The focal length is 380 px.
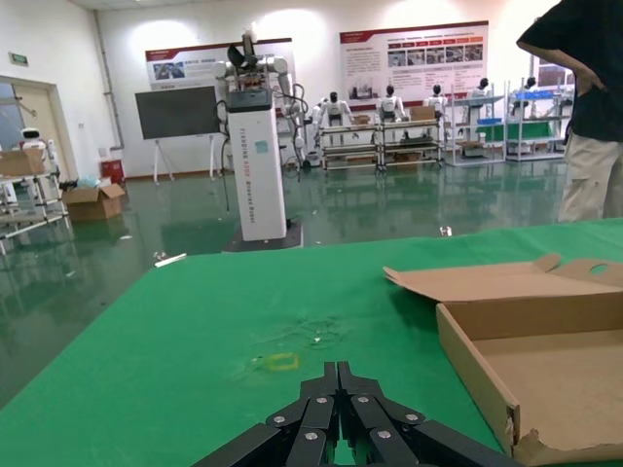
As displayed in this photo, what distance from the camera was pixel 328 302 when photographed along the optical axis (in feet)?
2.021

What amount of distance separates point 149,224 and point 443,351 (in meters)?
4.369

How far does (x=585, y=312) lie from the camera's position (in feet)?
1.532

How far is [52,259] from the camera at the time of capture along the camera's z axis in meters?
3.526

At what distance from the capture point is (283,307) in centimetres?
61.0

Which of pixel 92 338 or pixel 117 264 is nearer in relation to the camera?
pixel 92 338

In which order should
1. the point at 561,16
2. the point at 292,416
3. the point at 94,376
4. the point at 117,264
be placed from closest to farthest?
the point at 292,416 → the point at 94,376 → the point at 561,16 → the point at 117,264

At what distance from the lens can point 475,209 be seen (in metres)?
3.788

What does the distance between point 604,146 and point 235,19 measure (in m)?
6.082

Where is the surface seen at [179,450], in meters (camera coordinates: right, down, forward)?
(-0.122, 0.208, 0.358)

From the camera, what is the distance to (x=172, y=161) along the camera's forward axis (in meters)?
6.694

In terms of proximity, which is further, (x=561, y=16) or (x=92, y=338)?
(x=561, y=16)

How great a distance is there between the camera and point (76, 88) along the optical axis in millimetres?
6014

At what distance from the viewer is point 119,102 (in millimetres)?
6661

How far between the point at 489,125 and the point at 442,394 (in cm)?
627.2

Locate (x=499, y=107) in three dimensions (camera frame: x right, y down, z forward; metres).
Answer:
(3.013, -1.959, 5.979)

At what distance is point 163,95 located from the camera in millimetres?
6268

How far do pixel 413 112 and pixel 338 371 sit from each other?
6.190 metres

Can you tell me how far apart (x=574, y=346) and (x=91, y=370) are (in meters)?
0.599

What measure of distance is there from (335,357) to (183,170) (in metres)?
6.779

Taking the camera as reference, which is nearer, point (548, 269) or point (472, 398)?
point (472, 398)

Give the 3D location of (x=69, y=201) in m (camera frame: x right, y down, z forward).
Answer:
(-3.018, -0.376, 4.776)

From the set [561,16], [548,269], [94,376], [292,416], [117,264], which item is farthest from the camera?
[117,264]
